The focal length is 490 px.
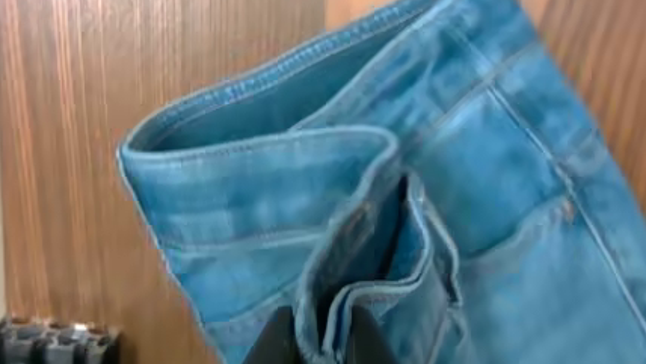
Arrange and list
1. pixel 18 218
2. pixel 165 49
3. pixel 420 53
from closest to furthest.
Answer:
1. pixel 420 53
2. pixel 165 49
3. pixel 18 218

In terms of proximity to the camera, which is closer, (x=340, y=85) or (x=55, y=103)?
(x=340, y=85)

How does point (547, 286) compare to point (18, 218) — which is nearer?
point (547, 286)

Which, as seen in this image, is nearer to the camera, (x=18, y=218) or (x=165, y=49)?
(x=165, y=49)

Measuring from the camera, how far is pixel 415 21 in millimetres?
190

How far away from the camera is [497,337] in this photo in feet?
0.702

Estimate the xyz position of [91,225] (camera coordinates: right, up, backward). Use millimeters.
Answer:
(-109, -20, -232)

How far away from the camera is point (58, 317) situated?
0.245 metres

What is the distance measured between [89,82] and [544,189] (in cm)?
20.2

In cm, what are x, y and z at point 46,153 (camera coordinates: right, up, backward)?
(-12.7, 1.3, -22.5)

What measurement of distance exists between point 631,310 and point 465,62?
0.131m

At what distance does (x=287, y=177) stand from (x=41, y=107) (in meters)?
0.122

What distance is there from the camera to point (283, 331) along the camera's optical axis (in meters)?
0.082

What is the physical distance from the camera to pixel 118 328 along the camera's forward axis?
0.244m

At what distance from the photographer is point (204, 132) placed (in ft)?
0.660

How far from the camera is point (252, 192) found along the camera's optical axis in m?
0.190

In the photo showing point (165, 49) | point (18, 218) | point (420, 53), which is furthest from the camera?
point (18, 218)

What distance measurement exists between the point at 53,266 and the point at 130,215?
0.159ft

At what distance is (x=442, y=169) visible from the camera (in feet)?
0.659

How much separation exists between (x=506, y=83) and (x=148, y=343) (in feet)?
0.673

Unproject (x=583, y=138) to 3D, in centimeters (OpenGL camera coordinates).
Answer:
(10.7, 1.8, -19.9)

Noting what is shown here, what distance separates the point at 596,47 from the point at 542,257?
92 millimetres

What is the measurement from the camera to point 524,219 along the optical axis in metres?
0.205
